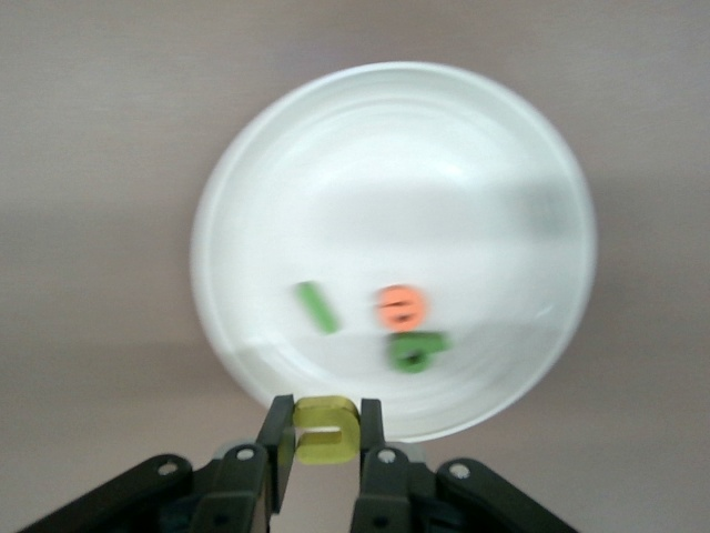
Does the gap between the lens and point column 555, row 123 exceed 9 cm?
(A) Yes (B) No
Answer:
A
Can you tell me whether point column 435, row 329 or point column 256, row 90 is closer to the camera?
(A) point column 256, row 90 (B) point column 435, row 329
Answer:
A
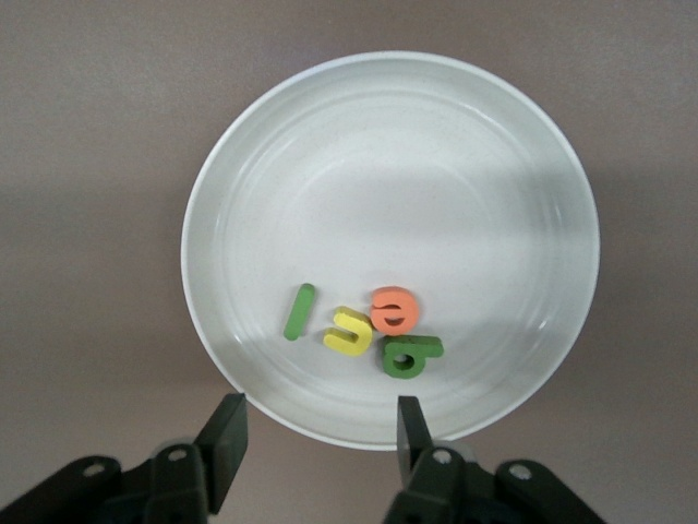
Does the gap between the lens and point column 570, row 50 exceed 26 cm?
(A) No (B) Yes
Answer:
A
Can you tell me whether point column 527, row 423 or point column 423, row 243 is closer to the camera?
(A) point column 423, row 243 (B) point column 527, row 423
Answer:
A
